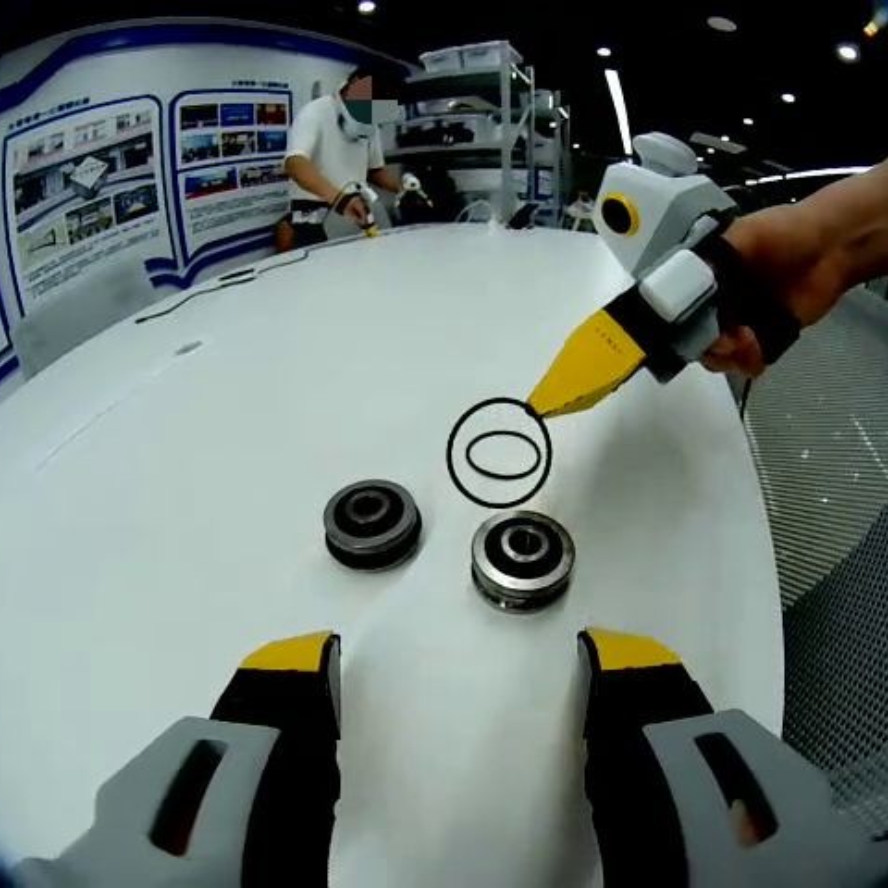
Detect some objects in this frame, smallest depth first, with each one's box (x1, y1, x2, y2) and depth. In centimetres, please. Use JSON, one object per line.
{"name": "metal pulley wheel", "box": [472, 511, 575, 612], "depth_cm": 14.1}
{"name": "metal pulley wheel", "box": [324, 479, 422, 572], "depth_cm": 15.8}
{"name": "white storage bin", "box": [457, 115, 501, 144], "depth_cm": 183.8}
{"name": "white storage bin", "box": [448, 168, 529, 198], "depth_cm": 217.1}
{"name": "white storage bin", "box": [535, 141, 557, 165], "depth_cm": 271.2}

